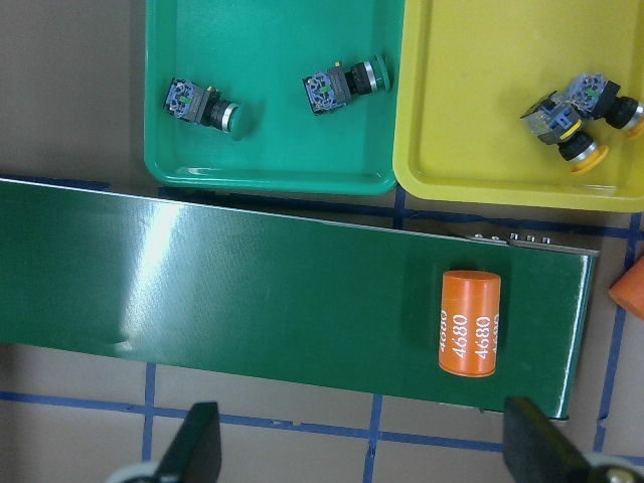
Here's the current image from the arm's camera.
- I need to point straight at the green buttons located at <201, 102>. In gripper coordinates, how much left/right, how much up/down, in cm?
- left by 12.8 cm; up by 15.7 cm
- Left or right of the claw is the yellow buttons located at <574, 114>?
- right
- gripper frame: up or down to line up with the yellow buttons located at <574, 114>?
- up
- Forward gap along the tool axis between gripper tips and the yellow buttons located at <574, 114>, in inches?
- 11.2 in
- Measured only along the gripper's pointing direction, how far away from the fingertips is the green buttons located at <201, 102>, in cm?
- 30.0 cm
